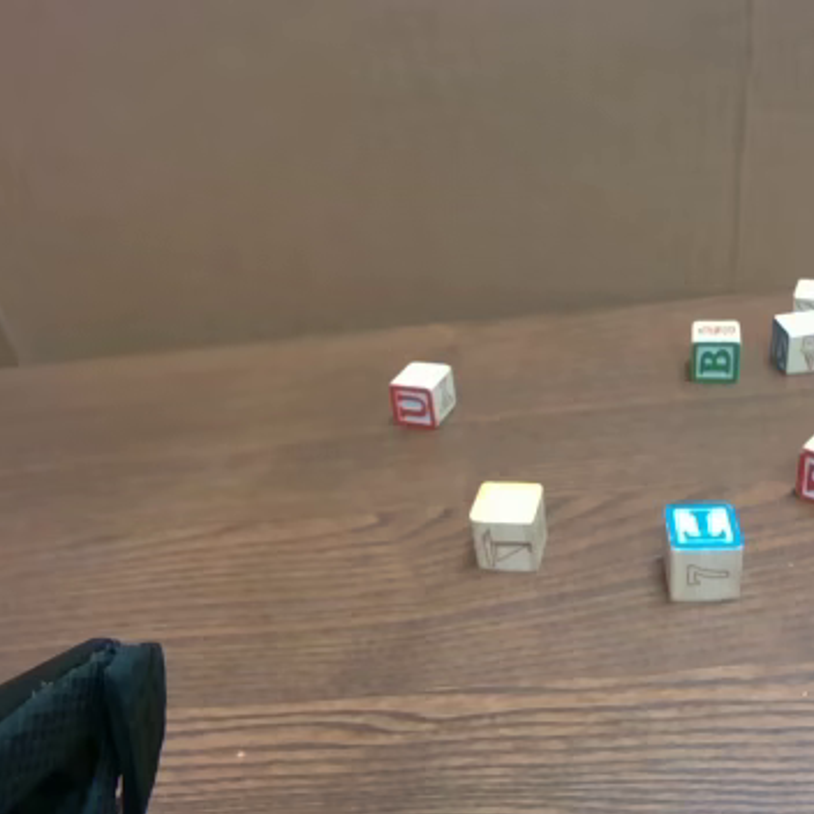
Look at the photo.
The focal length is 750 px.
How wide do my fingers need to spread to hold the blue-faced cube located at (708, 544), in metres? Round it. Number only.
0.03
For the log: distance between the blue-faced cube located at (708, 544) and the green-faced cube located at (718, 334), in metres? Round it. Number only.
0.20
